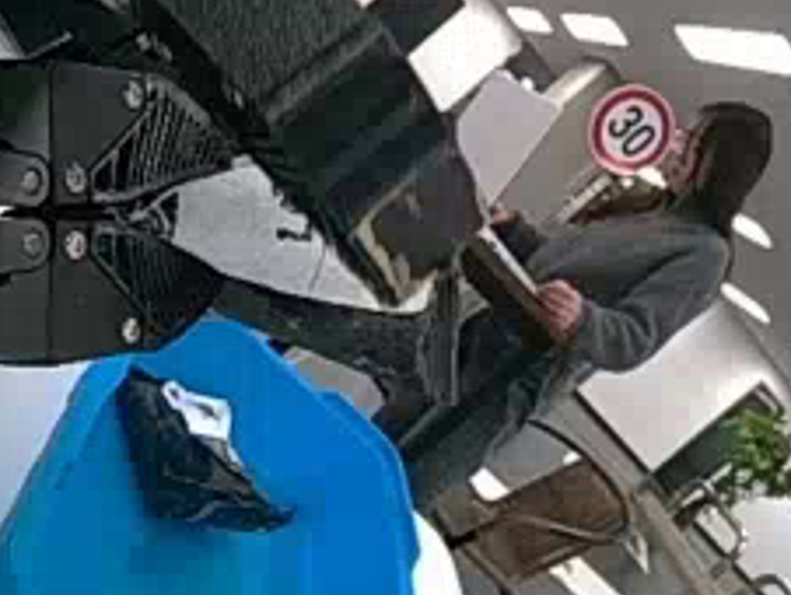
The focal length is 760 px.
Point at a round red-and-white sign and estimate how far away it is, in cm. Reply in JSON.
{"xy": [635, 124], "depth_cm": 396.8}
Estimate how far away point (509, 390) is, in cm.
154.0
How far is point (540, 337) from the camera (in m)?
1.358
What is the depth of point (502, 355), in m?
1.510
